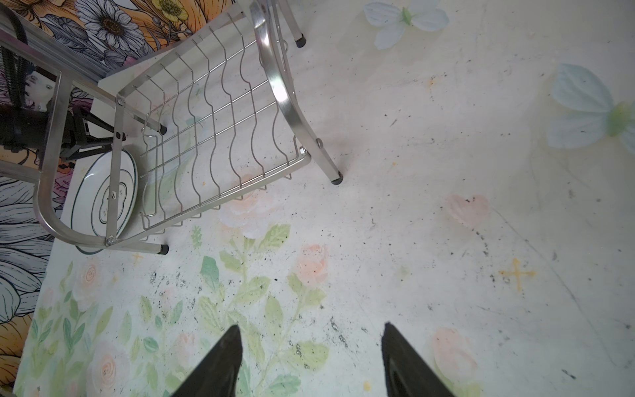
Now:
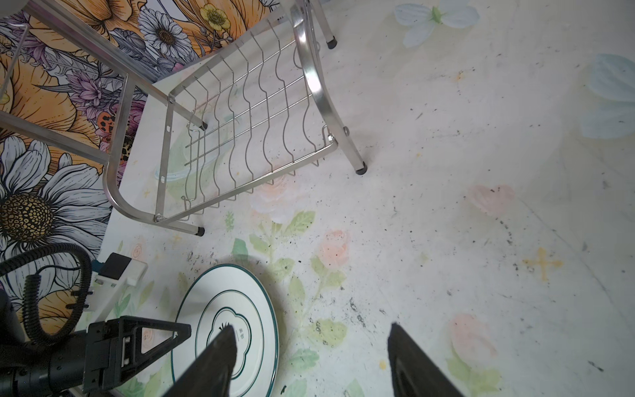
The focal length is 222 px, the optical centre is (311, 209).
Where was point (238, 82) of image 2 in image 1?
[199, 82]
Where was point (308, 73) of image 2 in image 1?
[272, 81]
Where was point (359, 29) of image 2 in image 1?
[329, 27]
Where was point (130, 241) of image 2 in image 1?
[81, 261]
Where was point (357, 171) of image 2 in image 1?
[333, 181]
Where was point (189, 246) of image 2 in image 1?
[151, 266]
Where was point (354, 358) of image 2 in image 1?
[337, 381]
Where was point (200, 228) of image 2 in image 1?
[164, 246]
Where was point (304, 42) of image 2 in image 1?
[267, 44]
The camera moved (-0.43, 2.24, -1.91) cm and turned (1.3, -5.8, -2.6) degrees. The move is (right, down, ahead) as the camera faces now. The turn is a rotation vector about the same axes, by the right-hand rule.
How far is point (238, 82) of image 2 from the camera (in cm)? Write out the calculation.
Same point in image 1: (199, 82)
Lens distortion: small, but non-square pixels can throw off triangulation
Depth by eye ≈ 47.6 cm
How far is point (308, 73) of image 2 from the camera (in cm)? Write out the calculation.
Same point in image 1: (272, 81)
Lens distortion: small, but non-square pixels can throw off triangulation
Depth by eye ≈ 18.7 cm
